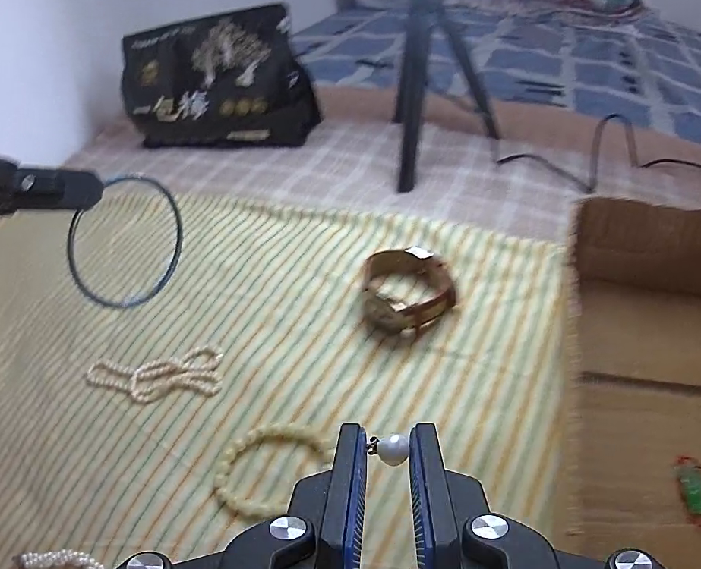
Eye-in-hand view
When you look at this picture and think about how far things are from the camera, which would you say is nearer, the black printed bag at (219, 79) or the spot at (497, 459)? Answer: The spot at (497, 459)
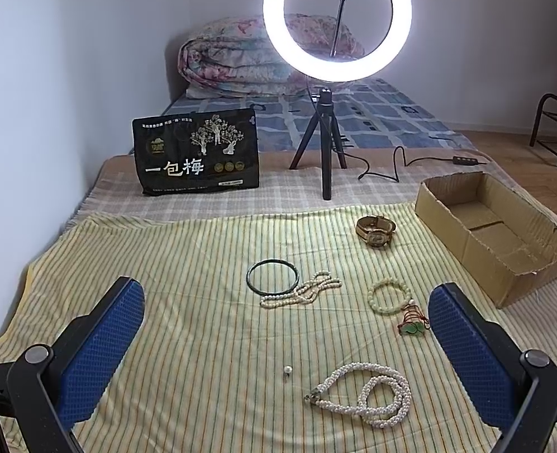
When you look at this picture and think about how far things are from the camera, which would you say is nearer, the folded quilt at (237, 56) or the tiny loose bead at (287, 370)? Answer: The tiny loose bead
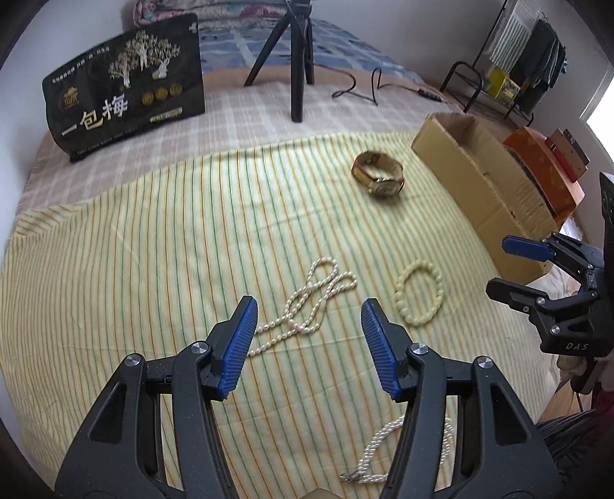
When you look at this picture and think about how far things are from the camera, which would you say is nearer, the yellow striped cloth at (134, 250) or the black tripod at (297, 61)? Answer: The yellow striped cloth
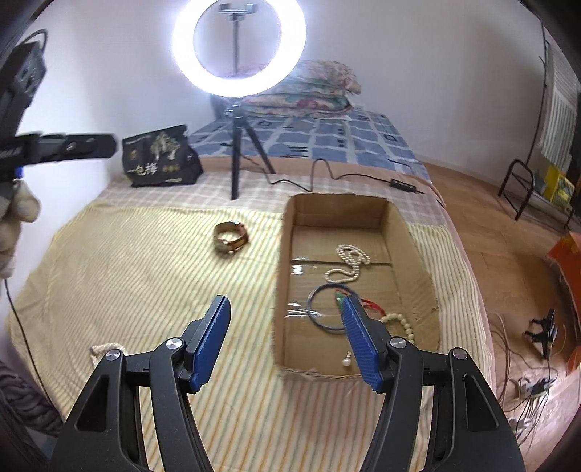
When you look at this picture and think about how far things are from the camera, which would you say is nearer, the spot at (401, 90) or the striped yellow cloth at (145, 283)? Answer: The striped yellow cloth at (145, 283)
